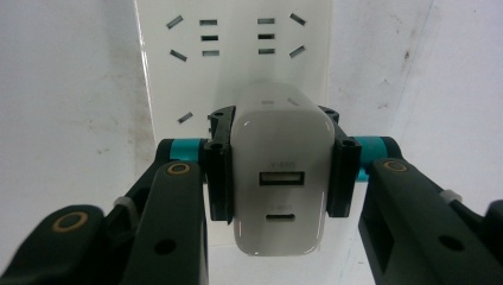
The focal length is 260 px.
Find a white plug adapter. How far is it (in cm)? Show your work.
Pixel: (281, 132)
Edges: (233, 165), (328, 177)
Span in the image = √((328 − 233)² + (177 − 165)²) = 96 px
Actual span ≈ 2.7 cm
Distance from the camera = focal length × actual span ÷ span in the image = 260 × 2.7 ÷ 96 = 7.3 cm
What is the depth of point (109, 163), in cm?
15.7
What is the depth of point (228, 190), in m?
0.07
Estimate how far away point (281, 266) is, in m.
0.20
